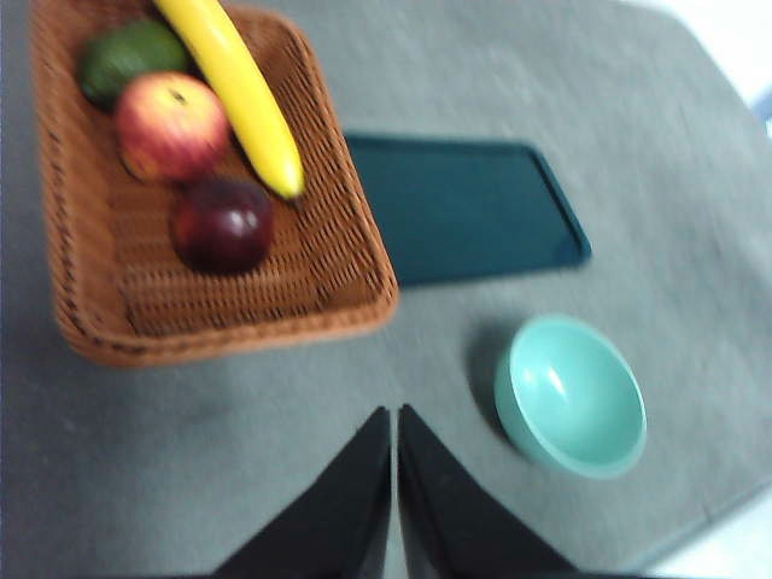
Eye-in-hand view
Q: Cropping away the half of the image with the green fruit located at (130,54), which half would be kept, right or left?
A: right
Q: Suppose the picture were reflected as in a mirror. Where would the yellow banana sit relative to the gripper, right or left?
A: right
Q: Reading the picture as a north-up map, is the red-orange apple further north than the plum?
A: yes
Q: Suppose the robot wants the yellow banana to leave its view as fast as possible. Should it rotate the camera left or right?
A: right
